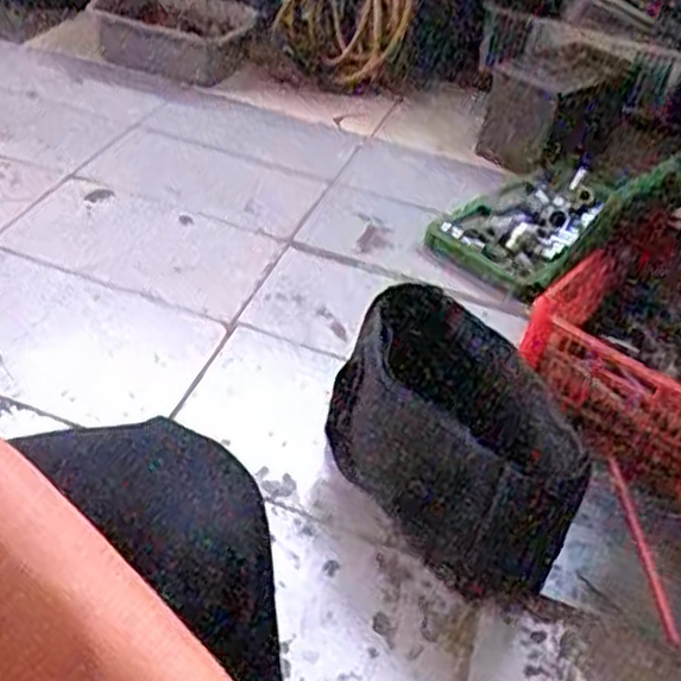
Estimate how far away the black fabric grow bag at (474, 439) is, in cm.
99.7
